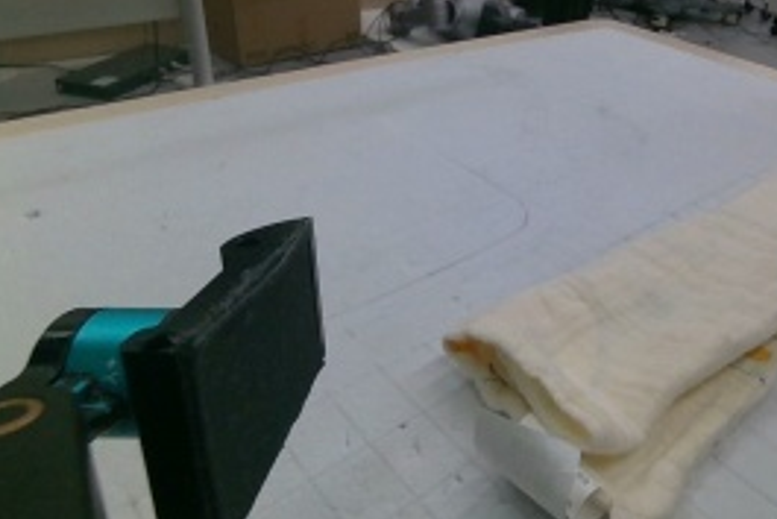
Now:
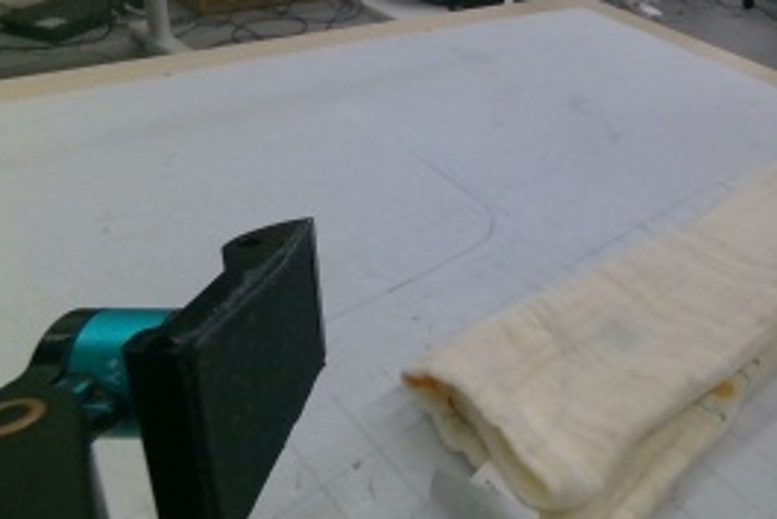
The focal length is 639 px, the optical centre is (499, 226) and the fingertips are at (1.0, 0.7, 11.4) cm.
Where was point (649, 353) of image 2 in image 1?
[684, 319]
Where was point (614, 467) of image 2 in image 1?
[653, 421]
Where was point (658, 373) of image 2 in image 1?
[693, 336]
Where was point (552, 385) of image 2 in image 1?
[590, 350]
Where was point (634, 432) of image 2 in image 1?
[672, 387]
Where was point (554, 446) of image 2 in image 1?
[592, 398]
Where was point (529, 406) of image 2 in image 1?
[567, 368]
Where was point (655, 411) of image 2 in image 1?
[692, 368]
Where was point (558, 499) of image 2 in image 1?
[599, 442]
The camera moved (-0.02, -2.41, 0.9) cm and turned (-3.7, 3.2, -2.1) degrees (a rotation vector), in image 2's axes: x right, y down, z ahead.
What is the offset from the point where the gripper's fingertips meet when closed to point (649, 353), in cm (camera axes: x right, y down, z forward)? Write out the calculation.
Same point in image 1: (684, 319)
Lens distortion: small
With the camera's turn undone = (684, 319) rotated by (3.7, -3.2, 2.1) degrees = (642, 282)
Shift in y = 282 - 353 = -71 px
Pixels from centre = 282 - 226 = 56 px
Depth = (focal length · move down - pixels from centre · move ahead) / shift = (639 · (-2.41) - 56 · 0.9) / (-71) = (-1539.99 - 50.4) / (-71) = -1590.39 / (-71) = 22.4 cm
Right of the camera = (x - centre x) · depth / focal length = (649 - 499) · 22.4 / 639 = 5.3 cm
Down from the camera = (y - centre y) · depth / focal length = (353 - 226) · 22.4 / 639 = 4.5 cm
Offset = (right, down, depth) - fingertips = (5.3, 4.5, 22.4) - (1.0, 0.7, 11.4) = (4.3, 3.8, 11.0) cm
If I closed now, would that point be between the fingertips? no
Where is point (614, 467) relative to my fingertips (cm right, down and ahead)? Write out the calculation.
Same point in image 1: (653, 421)
Lens distortion: small
With the camera's turn undone = (653, 421) rotated by (3.7, -3.2, 2.1) degrees = (607, 379)
Shift in y = 379 - 467 = -88 px
Pixels from centre = 379 - 226 = 153 px
Depth = (focal length · move down - pixels from centre · move ahead) / shift = (639 · (-2.41) - 153 · 0.9) / (-88) = (-1539.99 - 137.7) / (-88) = -1677.69 / (-88) = 19.1 cm
Right of the camera = (x - centre x) · depth / focal length = (614 - 499) · 19.1 / 639 = 3.4 cm
Down from the camera = (y - centre y) · depth / focal length = (467 - 226) · 19.1 / 639 = 7.2 cm
Offset = (right, down, depth) - fingertips = (3.4, 7.2, 19.1) - (1.0, 0.7, 11.4) = (2.4, 6.5, 7.7) cm
If I closed now, would that point be between the fingertips? no
